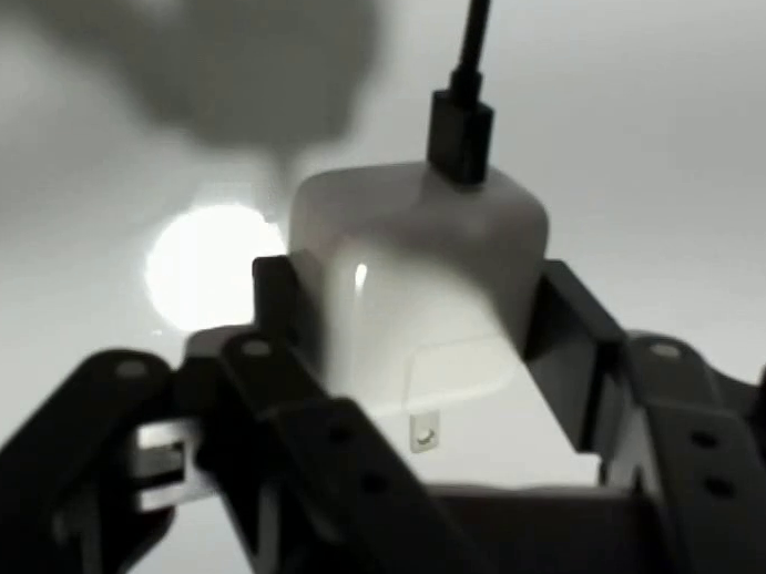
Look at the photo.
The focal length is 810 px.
Measure the width of the white adapter block at column 414, row 250 from the image. I need it in cm. Number only. -> 4.6
